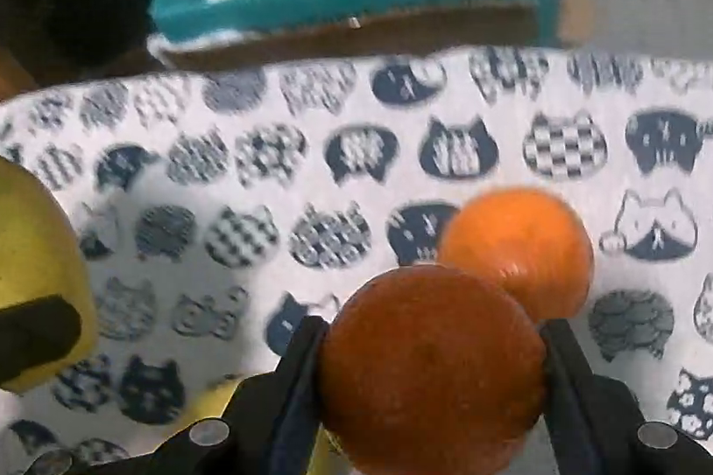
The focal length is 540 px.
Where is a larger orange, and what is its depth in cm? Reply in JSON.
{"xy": [521, 245], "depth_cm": 20.0}
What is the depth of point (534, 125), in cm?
26.6
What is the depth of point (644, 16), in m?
0.84
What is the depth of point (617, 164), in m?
0.25
